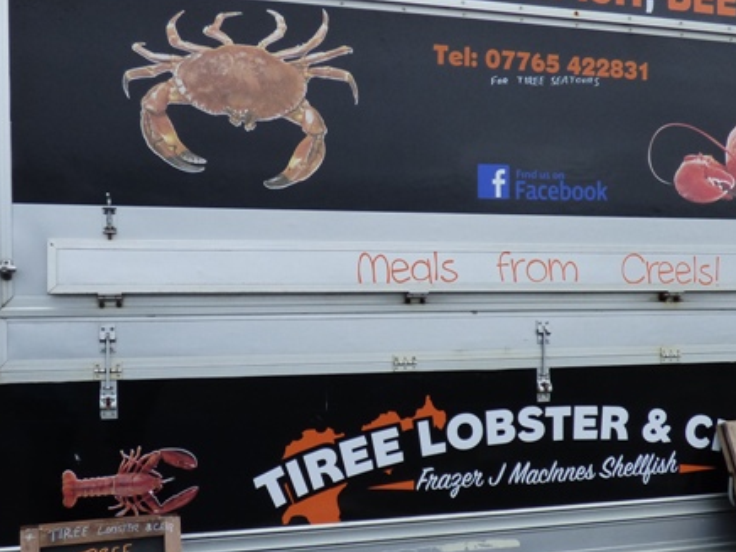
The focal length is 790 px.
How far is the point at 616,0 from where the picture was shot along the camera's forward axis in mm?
3533

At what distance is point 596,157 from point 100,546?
2549mm

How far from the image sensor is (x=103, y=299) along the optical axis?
2.88 m

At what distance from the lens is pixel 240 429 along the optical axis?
3.02 metres

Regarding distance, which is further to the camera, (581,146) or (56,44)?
(581,146)

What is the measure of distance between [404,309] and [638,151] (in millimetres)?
1279

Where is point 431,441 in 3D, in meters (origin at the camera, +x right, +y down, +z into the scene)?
(0.26, 0.68, 3.20)

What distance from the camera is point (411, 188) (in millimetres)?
3230

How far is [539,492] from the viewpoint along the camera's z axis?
10.9 feet

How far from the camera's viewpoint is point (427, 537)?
3183 mm

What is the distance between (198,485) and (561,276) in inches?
67.2

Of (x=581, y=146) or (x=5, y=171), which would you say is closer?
(x=5, y=171)

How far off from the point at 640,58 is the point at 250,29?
1707mm

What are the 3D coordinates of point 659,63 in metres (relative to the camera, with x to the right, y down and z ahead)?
(1.28, -0.93, 3.58)

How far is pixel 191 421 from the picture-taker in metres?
2.98

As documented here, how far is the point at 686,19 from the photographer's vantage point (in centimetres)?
361

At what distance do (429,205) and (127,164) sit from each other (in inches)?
46.7

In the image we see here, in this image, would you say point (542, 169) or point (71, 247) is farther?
point (542, 169)

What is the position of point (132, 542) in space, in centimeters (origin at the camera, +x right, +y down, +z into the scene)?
(-87, 99, 286)

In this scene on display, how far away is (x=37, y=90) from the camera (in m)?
2.89

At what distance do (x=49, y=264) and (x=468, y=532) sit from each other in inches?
77.0
